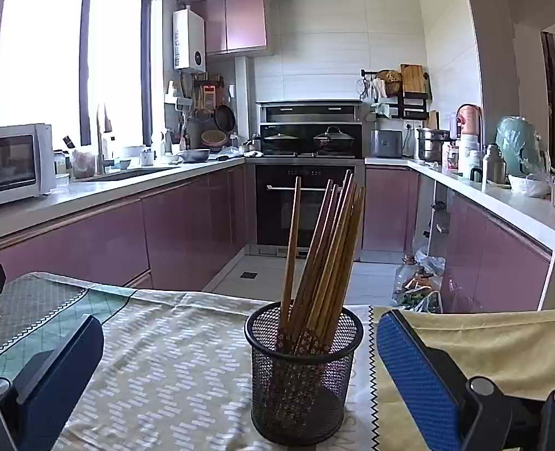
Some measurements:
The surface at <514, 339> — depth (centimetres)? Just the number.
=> 33.9
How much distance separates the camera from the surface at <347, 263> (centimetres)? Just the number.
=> 28.4
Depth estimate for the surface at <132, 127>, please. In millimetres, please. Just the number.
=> 2313
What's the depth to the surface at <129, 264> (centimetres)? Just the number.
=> 120.7
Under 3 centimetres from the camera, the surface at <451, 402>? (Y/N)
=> N
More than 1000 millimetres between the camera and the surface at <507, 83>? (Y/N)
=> Y
